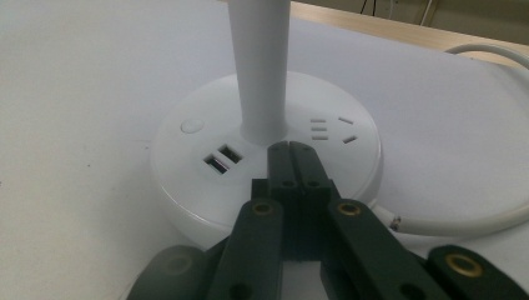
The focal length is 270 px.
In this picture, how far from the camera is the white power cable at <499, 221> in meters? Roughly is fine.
Roughly 0.12 meters from the viewpoint.
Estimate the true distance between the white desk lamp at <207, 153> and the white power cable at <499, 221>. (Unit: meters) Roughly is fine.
Roughly 0.14 meters.
